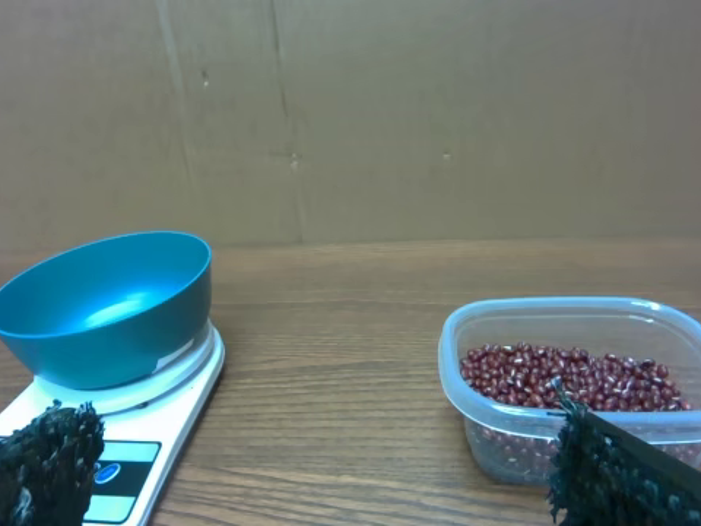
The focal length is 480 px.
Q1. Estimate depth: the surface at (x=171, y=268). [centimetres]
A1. roughly 43.4 centimetres

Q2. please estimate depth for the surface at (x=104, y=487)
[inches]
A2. roughly 11.3 inches

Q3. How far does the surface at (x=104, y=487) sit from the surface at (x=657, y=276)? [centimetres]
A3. roughly 52.5 centimetres

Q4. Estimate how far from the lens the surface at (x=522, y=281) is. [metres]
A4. roughly 0.507 metres

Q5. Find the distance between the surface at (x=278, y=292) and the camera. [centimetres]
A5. roughly 53.2 centimetres

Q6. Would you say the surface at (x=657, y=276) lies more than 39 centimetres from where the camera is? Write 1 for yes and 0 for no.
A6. 1

